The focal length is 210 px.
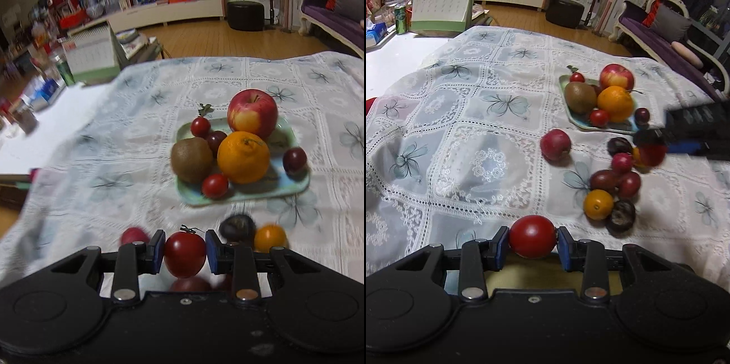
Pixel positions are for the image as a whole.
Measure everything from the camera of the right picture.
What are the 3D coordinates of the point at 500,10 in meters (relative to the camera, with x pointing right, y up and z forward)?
(-0.505, 1.962, 1.737)

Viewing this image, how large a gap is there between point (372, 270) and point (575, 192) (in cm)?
25.7

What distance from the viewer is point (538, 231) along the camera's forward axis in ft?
0.439

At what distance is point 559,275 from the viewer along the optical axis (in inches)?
8.41

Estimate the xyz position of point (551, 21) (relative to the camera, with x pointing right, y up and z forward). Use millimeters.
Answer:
(67, 1750, 1781)

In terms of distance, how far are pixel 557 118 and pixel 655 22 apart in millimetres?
2202

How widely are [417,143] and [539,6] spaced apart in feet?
8.668

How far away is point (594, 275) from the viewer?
0.072m

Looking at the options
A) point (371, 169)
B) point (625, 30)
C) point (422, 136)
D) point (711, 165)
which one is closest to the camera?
point (371, 169)

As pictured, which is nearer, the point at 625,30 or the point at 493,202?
the point at 493,202

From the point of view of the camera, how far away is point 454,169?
23.3 centimetres

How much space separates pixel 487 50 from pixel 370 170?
0.424 meters

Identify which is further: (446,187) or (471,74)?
(471,74)

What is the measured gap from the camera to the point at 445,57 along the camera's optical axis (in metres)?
0.468

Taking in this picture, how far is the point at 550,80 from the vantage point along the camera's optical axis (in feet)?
1.254

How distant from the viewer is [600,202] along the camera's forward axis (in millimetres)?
243

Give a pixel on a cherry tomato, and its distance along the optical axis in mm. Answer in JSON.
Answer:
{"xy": [532, 237], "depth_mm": 132}

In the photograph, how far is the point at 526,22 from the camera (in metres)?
1.628
